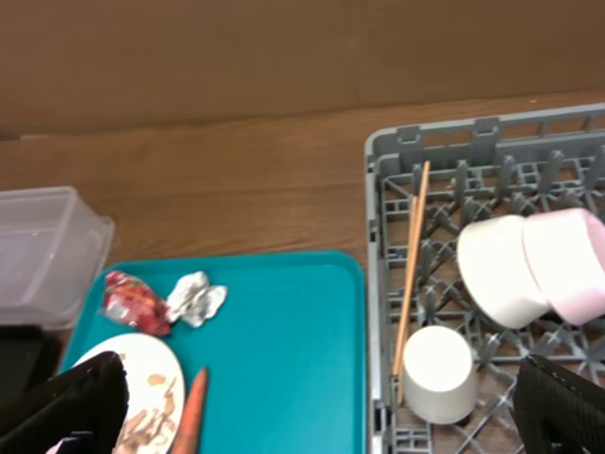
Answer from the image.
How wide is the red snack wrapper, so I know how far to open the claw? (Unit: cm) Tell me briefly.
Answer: I'd say 5.8 cm.
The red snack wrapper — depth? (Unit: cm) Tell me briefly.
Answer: 56.8 cm or so.
